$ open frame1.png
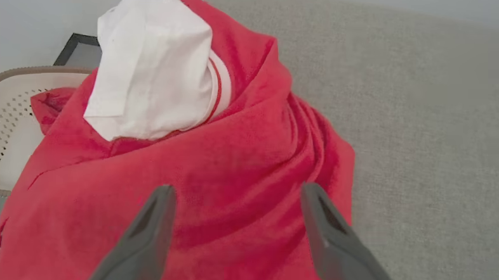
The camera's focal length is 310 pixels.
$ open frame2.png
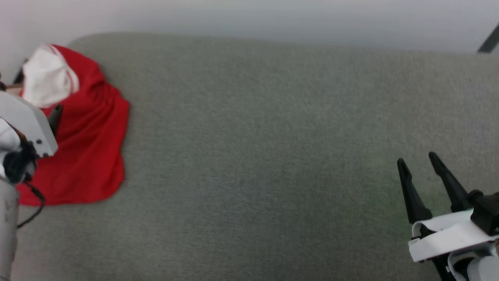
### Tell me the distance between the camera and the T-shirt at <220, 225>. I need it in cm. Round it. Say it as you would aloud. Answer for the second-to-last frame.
twenty centimetres

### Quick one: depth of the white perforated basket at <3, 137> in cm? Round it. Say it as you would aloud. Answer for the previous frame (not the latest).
sixty centimetres

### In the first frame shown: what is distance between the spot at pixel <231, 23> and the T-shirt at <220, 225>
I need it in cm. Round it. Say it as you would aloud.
sixteen centimetres

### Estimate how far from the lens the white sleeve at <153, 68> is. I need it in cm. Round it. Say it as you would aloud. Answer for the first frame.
twenty-one centimetres

